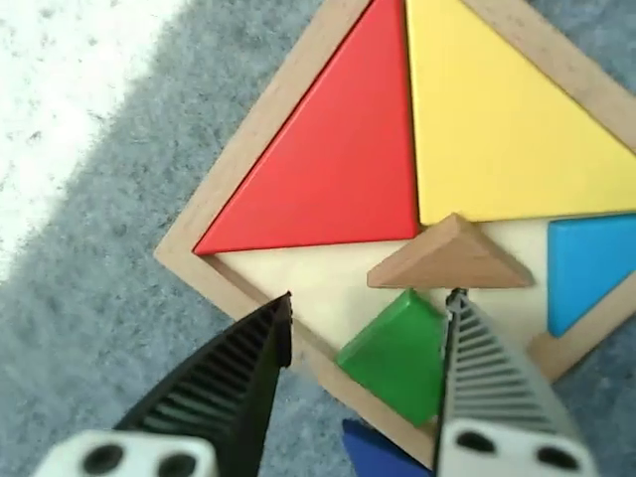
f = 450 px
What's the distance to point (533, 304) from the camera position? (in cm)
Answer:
~13.7 cm
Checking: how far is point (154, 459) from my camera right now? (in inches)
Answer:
~2.8 in
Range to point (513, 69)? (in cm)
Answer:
~11.4 cm
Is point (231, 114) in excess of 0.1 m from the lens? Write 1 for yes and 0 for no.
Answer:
1
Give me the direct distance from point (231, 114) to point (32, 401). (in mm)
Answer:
~141 mm
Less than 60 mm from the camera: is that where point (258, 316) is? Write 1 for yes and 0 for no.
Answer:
0
